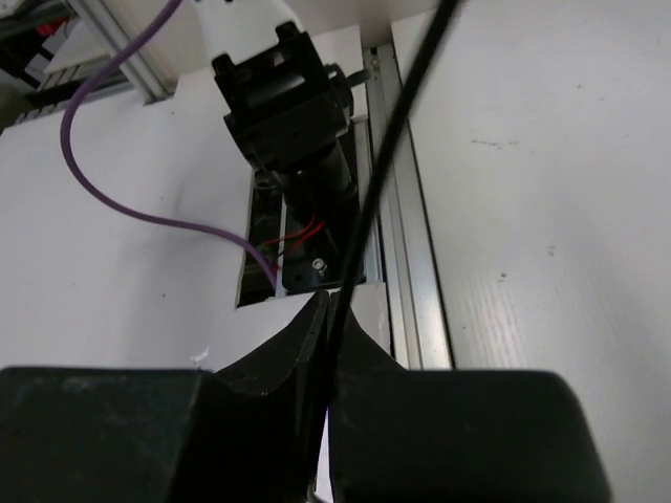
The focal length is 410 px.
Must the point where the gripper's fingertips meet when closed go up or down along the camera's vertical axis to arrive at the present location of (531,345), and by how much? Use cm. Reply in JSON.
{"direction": "down", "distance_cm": 4.4}

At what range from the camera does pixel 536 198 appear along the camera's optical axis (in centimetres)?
33.0

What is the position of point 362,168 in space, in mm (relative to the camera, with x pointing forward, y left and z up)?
(399, -17, 78)

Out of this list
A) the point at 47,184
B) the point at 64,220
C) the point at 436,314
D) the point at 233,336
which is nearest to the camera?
the point at 436,314

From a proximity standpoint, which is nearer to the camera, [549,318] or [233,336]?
[549,318]

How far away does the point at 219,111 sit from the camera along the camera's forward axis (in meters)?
0.523

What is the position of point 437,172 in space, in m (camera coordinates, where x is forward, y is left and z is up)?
(0.375, -0.085, 0.069)

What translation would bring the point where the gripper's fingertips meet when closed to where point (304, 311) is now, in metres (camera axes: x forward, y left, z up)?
(-0.030, 0.006, 0.001)

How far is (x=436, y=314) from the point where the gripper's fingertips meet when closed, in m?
0.171

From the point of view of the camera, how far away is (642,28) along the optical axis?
0.406m

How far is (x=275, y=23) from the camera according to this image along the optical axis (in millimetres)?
256

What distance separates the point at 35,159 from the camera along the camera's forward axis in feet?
1.932

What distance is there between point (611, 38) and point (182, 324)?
0.497 meters

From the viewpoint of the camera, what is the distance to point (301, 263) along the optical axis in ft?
1.146

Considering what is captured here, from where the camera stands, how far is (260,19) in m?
0.255

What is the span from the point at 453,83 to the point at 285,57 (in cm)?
24.4

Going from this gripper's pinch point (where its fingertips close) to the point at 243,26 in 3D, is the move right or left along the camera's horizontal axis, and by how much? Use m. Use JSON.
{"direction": "left", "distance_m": 0.057}

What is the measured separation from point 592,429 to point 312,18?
1.770ft

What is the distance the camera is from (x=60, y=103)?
0.688 m

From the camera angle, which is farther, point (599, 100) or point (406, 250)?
point (599, 100)

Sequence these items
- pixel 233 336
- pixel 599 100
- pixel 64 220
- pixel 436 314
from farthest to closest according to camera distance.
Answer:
pixel 64 220 > pixel 599 100 > pixel 233 336 > pixel 436 314

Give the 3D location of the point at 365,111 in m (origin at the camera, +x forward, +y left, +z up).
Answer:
(0.439, -0.022, 0.146)

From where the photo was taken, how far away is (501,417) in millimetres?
31

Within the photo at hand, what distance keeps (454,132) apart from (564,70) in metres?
0.129

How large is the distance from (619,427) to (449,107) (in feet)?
1.024

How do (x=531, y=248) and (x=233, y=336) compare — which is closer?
(x=531, y=248)
